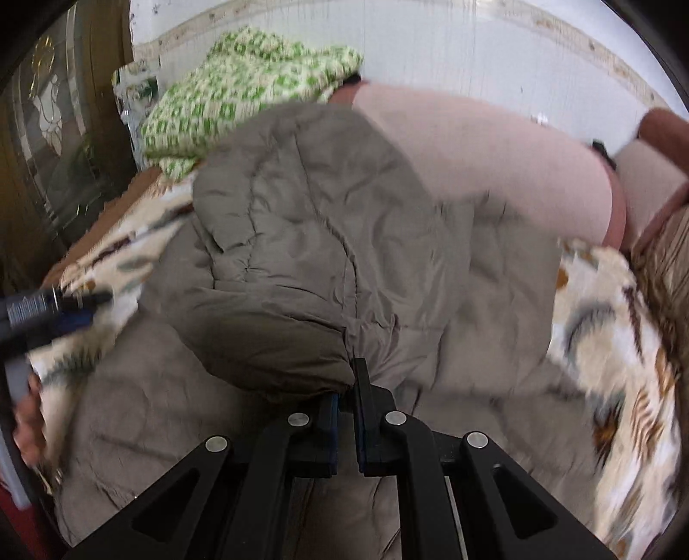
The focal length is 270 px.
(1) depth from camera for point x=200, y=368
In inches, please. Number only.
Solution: 8.4
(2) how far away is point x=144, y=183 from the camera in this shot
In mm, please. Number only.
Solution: 516
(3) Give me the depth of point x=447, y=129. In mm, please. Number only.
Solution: 405
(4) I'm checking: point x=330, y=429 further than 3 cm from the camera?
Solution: Yes.
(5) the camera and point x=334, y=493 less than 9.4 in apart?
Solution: Yes.
